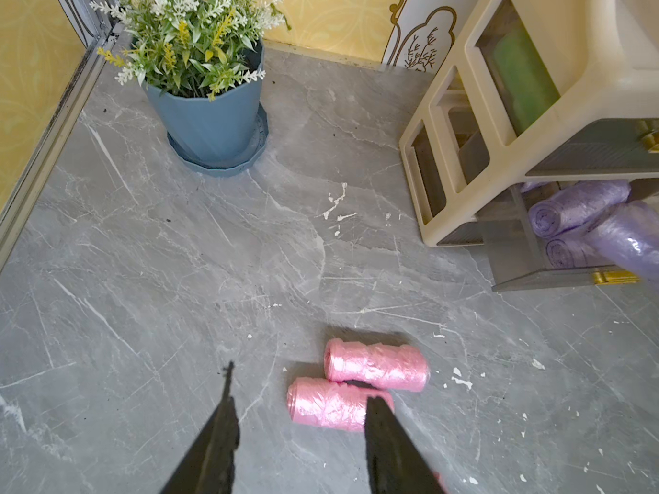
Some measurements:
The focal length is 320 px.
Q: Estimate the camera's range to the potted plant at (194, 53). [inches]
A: It's 11.2 in away.
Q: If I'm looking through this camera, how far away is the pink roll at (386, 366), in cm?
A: I'd estimate 32.1 cm.
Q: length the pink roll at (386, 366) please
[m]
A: About 0.105 m, I think.
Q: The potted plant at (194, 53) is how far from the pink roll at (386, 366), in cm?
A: Around 33.0 cm.
